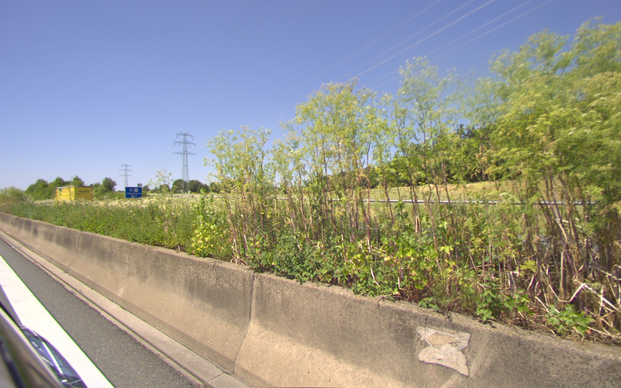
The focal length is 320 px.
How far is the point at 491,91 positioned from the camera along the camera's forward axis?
7.78 feet

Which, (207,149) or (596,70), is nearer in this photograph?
(596,70)

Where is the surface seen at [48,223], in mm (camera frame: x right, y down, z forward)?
(-7759, 898, 9728)

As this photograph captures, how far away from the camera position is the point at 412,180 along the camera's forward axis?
265 centimetres

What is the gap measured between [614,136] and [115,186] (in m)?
92.2

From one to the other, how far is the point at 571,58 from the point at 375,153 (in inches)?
54.4

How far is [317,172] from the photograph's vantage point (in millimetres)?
2940

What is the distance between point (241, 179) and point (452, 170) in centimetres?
256

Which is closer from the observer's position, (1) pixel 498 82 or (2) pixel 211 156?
(1) pixel 498 82

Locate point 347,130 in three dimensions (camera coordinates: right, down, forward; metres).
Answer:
(0.37, -0.54, 2.86)

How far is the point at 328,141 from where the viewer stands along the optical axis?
2.65 m

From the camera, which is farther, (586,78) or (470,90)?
(470,90)

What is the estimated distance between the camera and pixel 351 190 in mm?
2899

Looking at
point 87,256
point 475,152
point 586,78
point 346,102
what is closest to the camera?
point 586,78

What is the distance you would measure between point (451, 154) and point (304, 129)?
1.35m

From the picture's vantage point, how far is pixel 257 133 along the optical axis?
3491mm

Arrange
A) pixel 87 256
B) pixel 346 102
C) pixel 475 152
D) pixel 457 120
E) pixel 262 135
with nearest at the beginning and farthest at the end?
pixel 457 120 → pixel 475 152 → pixel 346 102 → pixel 262 135 → pixel 87 256

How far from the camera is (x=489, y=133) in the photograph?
239 cm

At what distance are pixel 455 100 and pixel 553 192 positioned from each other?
82cm

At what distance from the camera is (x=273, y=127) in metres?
3.40

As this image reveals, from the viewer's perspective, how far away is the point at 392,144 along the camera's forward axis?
95.6 inches

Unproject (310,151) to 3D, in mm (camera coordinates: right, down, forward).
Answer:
(44, -352, 2835)

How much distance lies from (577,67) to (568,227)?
39.6 inches
